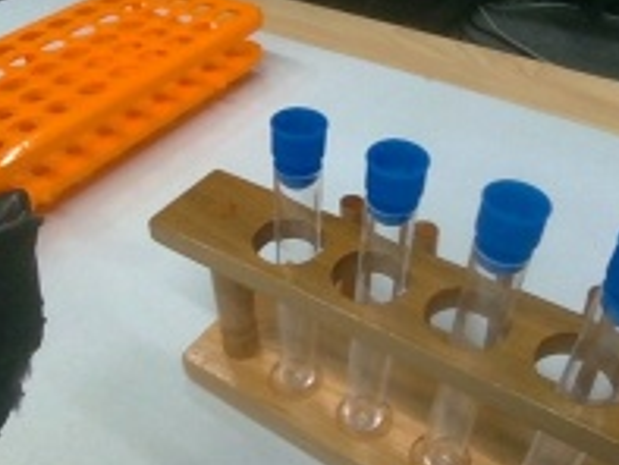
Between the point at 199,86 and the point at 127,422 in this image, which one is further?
the point at 199,86

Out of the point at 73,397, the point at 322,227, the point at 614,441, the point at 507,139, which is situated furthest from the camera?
the point at 507,139

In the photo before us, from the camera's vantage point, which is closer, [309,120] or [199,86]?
[309,120]

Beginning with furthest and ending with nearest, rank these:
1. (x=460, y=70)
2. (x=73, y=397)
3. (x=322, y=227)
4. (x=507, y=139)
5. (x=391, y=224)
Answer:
(x=460, y=70) → (x=507, y=139) → (x=73, y=397) → (x=322, y=227) → (x=391, y=224)

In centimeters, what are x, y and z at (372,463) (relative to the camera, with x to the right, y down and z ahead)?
(2.1, 7.7, 23.5)

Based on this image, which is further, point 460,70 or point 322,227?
point 460,70

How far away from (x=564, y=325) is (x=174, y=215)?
12.3cm

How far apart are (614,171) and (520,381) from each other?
23.5 centimetres

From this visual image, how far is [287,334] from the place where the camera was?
0.786 feet

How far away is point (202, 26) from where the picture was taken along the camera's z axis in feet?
1.412

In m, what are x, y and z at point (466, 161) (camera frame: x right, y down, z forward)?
(0.087, -0.040, 0.380)

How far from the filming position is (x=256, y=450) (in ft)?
0.843

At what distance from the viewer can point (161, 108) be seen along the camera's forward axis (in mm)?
406

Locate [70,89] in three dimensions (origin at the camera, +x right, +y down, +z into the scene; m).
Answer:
(-0.133, -0.080, 0.373)

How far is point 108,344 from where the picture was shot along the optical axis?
11.73 inches

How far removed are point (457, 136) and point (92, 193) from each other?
0.211 m

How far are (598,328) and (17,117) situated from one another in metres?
0.305

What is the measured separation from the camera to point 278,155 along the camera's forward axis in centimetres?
19.3

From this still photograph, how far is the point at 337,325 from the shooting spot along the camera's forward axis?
0.196m

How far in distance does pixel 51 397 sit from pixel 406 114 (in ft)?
0.845

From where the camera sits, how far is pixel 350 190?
1.209 feet

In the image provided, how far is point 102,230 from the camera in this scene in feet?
1.160

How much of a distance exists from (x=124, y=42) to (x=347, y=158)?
0.157 metres
